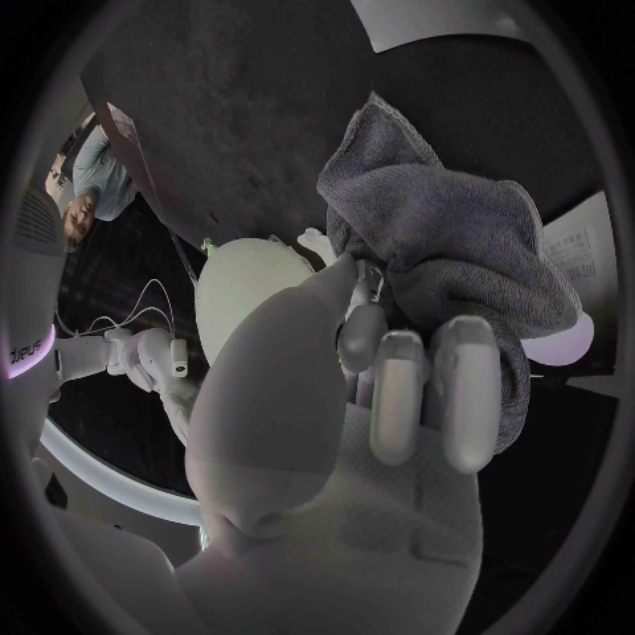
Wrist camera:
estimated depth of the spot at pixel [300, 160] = 4.1 inches
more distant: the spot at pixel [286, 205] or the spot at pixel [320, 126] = The spot at pixel [286, 205]
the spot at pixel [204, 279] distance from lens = 6.6 inches
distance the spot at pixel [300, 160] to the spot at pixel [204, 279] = 5.4 inches
